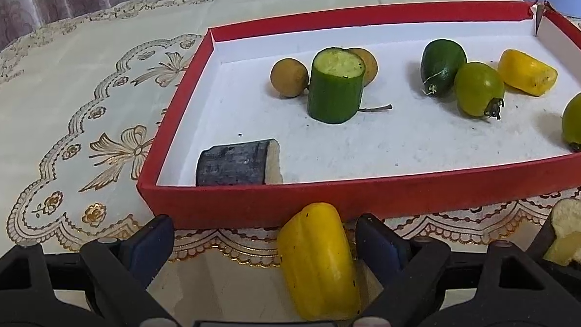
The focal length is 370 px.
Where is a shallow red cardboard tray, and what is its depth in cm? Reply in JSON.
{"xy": [248, 205], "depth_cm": 15.9}
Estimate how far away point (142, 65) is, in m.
0.35
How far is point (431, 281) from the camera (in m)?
0.07
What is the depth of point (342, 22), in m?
0.29
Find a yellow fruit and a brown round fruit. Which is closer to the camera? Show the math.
Yellow fruit: at (521, 71), depth ~ 20.6 cm
Brown round fruit: at (289, 78), depth ~ 23.9 cm
Depths: 20.6 < 23.9
Closer: yellow fruit
